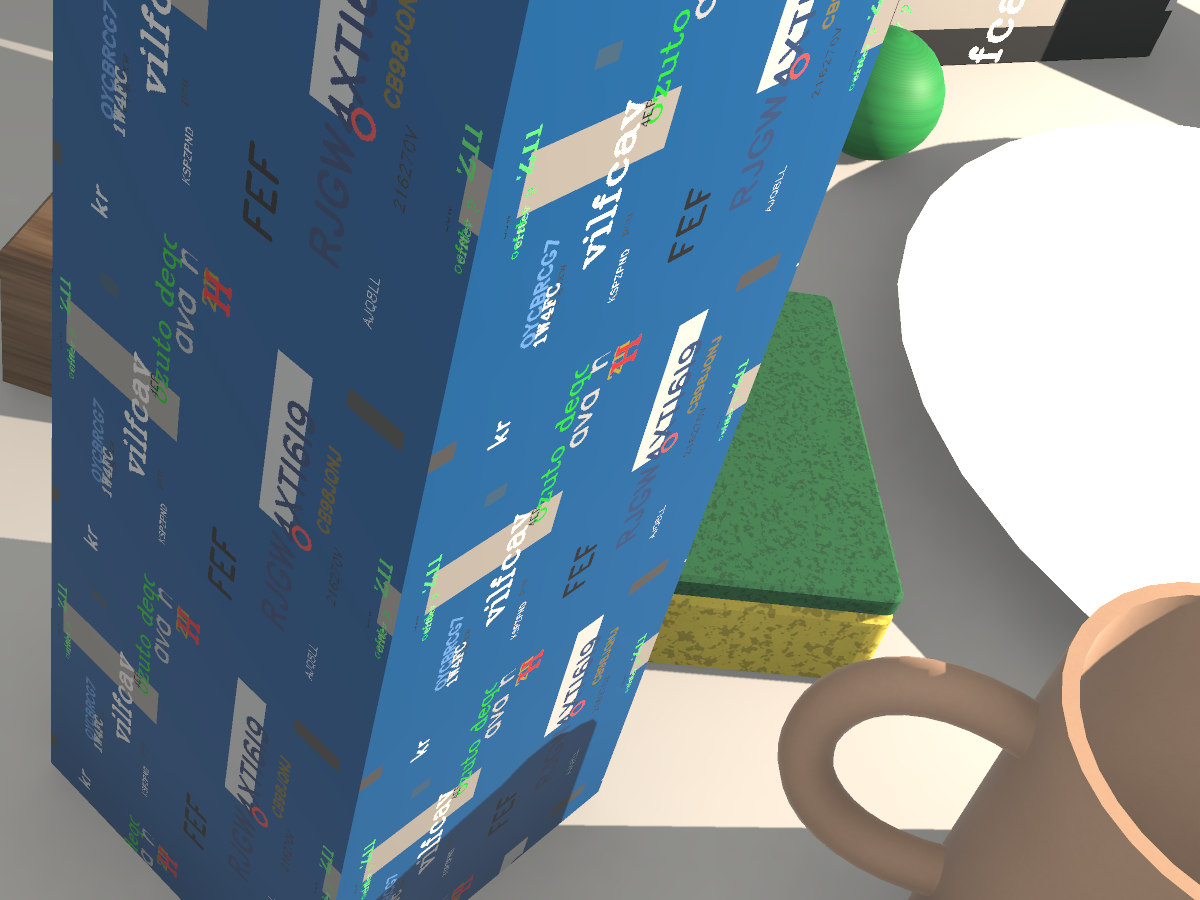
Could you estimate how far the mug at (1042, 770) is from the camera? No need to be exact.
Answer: 11 inches.
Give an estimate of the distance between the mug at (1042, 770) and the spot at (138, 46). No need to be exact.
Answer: 7 inches.
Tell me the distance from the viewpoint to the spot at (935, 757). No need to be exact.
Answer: 14 inches.
